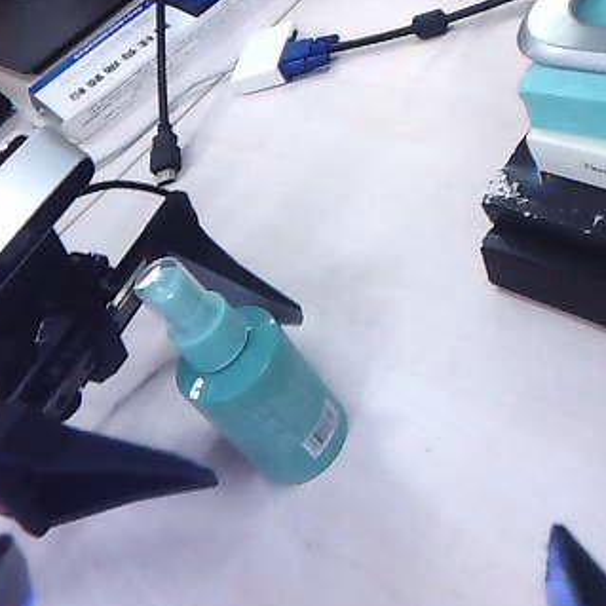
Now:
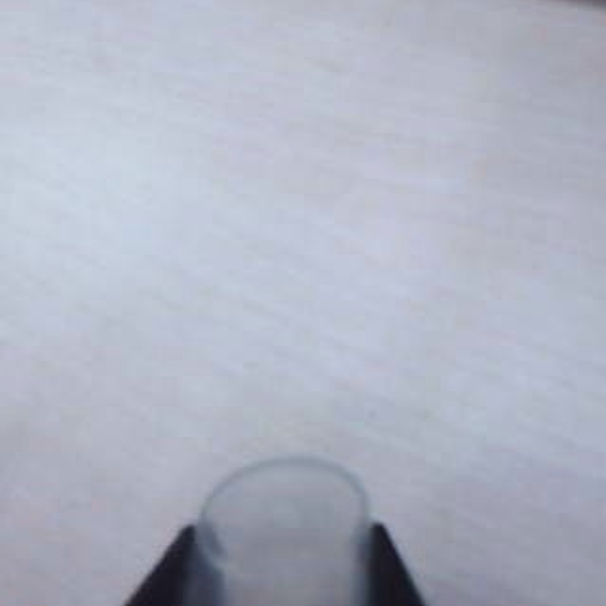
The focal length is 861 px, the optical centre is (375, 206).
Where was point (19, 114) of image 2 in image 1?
[508, 419]
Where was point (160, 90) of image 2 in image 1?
[579, 418]
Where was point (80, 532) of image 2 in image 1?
out of view
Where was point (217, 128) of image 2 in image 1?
out of view
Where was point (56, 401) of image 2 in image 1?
[533, 564]
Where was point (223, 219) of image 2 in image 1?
out of view
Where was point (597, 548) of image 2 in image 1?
out of view
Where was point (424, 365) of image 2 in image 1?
out of view
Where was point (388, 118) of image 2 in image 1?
out of view
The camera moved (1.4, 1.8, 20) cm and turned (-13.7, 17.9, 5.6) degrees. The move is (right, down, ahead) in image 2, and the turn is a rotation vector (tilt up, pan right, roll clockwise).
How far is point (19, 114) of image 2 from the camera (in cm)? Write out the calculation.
Same point in image 1: (508, 419)
Lens distortion: small
Without the rotation = (508, 419) rotated by (13.7, -17.9, -5.6) degrees = (246, 207)
Parallax in x = 246 - 19 = 227 px
Pixels from centre = 246 - 375 = -129 px
Depth = (focal length * move right - pixels from centre * move ahead) / parallax = (861 * 1.4 - (-129) * 20) / 227 = (1205.4 - (-2580)) / 227 = 3785.4 / 227 = 16.7 cm
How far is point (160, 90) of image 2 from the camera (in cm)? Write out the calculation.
Same point in image 1: (579, 418)
Lens distortion: small
Without the rotation = (579, 418) rotated by (13.7, -17.9, -5.6) degrees = (312, 197)
Parallax in x = 312 - 160 = 152 px
Pixels from centre = 312 - 375 = -63 px
Depth = (focal length * move right - pixels from centre * move ahead) / parallax = (861 * 1.4 - (-63) * 20) / 152 = (1205.4 - (-1260)) / 152 = 2465.4 / 152 = 16.2 cm
